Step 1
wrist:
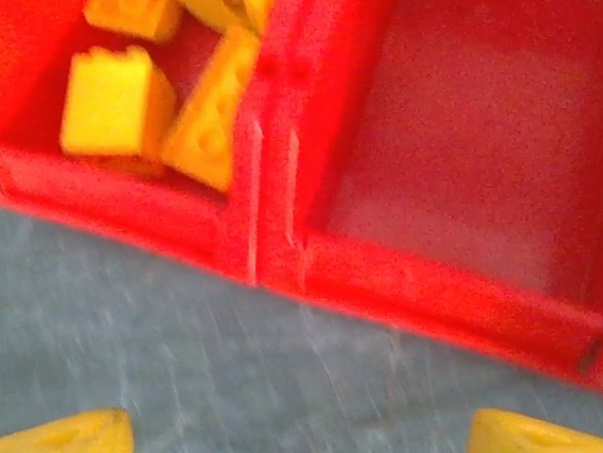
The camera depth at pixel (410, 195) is 8.7in.
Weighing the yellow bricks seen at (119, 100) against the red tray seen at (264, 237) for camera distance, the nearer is the red tray.
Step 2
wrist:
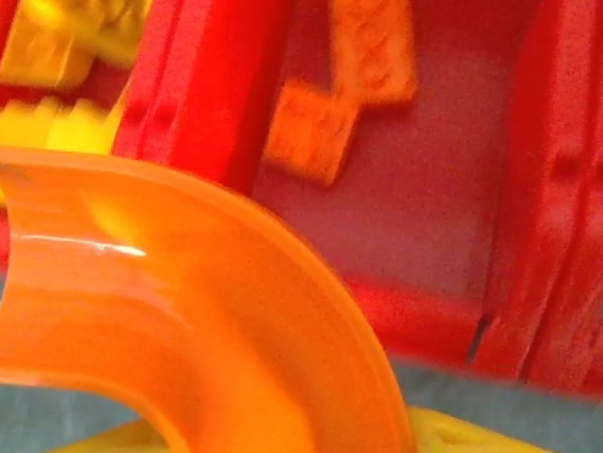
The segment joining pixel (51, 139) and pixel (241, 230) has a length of 6.4in.
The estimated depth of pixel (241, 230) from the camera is 2.9in.
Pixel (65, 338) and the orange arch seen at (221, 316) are 0.8in apart.
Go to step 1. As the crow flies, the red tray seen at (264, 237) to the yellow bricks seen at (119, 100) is 3.4in.
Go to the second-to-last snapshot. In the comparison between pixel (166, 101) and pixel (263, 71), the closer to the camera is pixel (263, 71).
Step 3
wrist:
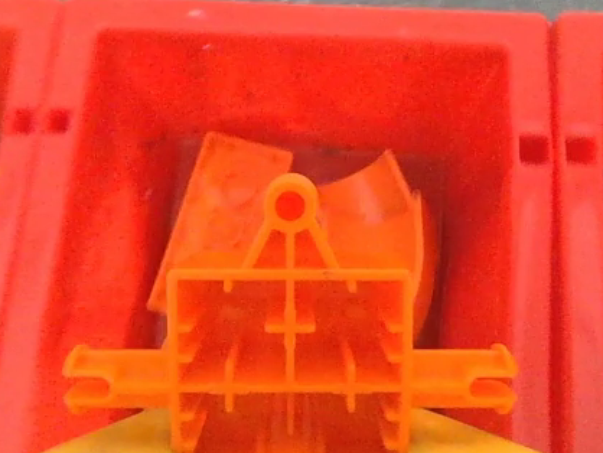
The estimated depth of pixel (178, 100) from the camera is 6.7in.
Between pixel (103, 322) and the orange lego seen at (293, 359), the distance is 3.9in.
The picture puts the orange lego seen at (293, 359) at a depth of 2.9in.
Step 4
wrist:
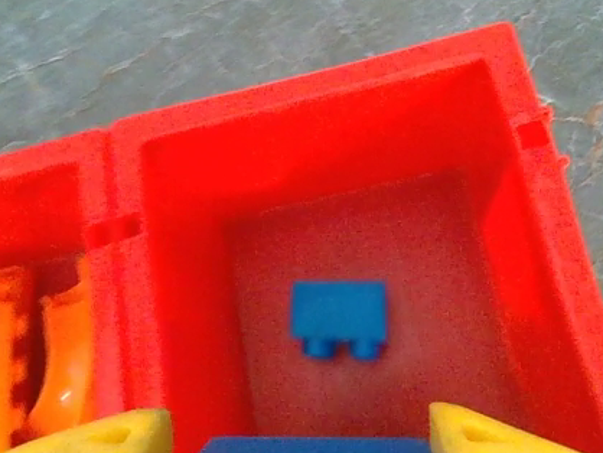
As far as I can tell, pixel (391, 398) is 8.1in from the camera.
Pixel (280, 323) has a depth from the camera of 8.7in.
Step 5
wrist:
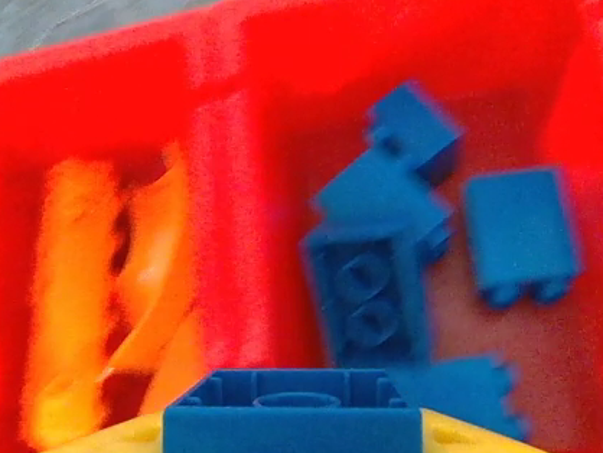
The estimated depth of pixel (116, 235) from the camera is 8.7in.
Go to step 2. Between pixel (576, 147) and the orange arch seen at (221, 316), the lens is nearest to the orange arch seen at (221, 316).
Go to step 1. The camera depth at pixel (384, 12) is 8.5in.
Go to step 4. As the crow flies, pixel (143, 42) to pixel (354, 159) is 5.4in.
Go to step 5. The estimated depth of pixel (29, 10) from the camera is 12.5in.
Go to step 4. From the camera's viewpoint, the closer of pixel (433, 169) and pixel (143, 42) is pixel (433, 169).
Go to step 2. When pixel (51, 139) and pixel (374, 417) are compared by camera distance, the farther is pixel (51, 139).
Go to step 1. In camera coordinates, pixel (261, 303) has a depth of 8.8in.
